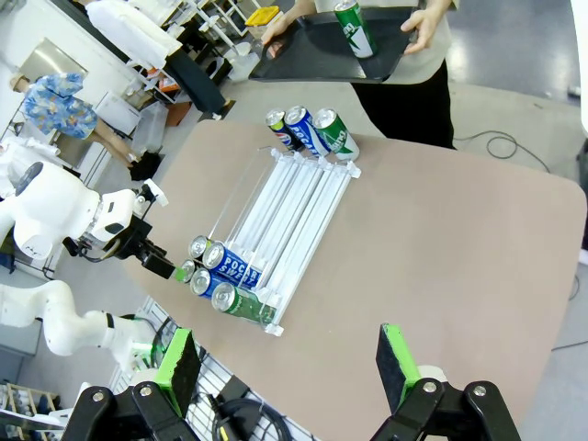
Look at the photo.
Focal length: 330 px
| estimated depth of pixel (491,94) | 1.526 m |
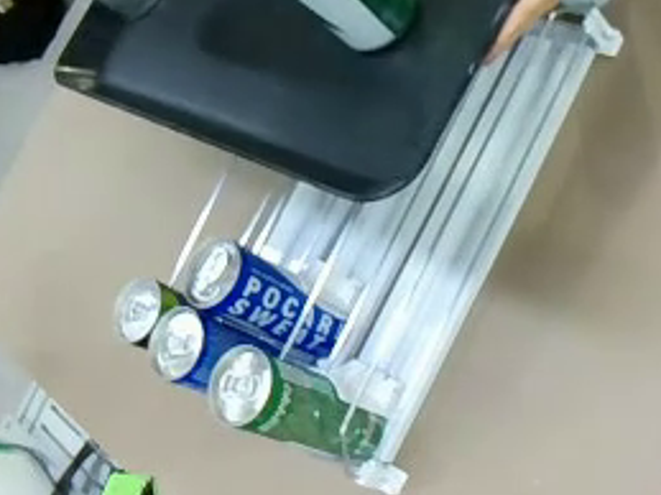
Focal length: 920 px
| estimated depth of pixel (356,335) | 0.705 m |
